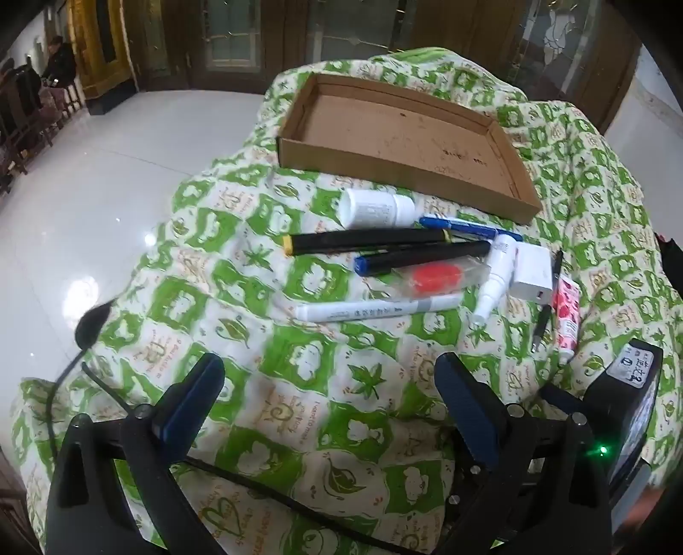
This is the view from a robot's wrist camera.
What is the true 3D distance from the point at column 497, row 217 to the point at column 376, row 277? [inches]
Around 8.0 inches, point to point.
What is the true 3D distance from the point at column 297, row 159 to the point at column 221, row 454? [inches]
Around 10.1 inches, point to point.
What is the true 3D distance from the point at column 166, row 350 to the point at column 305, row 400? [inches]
Around 4.1 inches, point to point.
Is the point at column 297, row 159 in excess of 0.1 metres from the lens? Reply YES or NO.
YES
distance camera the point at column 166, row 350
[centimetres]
Somewhere near 15.9 centimetres.
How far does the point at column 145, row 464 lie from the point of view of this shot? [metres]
I'd say 0.040 metres.
